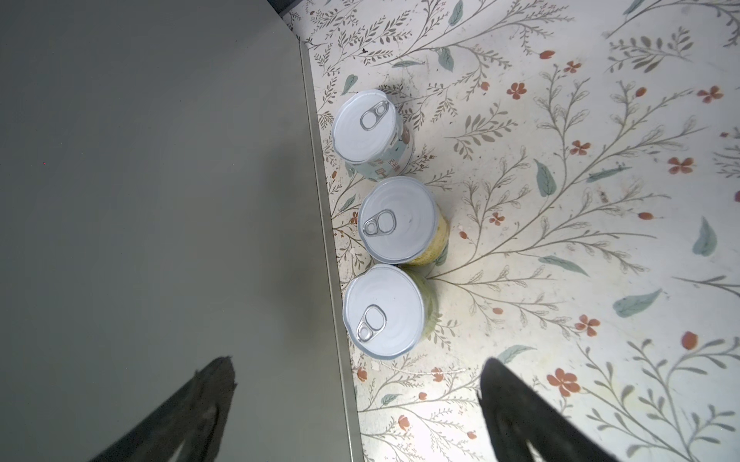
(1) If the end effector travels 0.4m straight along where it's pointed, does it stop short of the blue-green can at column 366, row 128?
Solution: No.
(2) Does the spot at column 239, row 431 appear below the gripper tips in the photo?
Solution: Yes.
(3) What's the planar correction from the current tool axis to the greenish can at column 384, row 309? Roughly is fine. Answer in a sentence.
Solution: Go 0.03m to the right and 0.07m down.
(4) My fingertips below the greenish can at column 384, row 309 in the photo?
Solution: Yes.
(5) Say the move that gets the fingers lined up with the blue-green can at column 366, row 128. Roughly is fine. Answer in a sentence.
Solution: Jog 0.01m to the right and 0.05m up.
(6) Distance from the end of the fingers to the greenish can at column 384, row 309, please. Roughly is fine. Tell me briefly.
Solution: approx 0.13m
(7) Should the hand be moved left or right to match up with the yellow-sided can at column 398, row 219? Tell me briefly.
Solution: From what I can see, right.
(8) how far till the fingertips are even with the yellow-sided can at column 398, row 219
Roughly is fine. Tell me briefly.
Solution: 0.15m forward.
